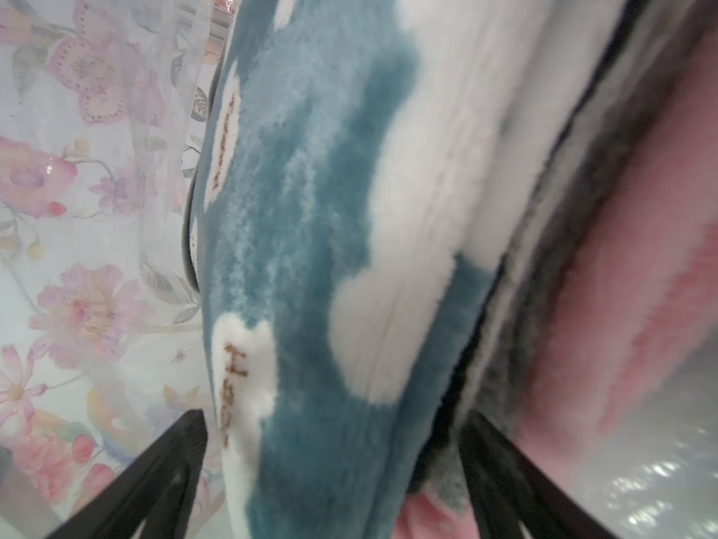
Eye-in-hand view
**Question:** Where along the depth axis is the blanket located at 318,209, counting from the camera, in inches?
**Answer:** It's roughly 2.7 inches from the lens.

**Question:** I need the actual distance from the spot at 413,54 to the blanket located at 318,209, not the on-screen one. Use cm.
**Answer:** I'd say 3.4 centimetres.

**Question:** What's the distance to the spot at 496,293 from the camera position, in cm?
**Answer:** 7.7 centimetres or so.

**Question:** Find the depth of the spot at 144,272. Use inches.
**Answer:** 17.7 inches from the camera.

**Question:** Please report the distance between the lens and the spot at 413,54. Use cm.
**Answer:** About 5.4 centimetres from the camera.

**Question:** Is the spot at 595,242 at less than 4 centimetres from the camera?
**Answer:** Nope.

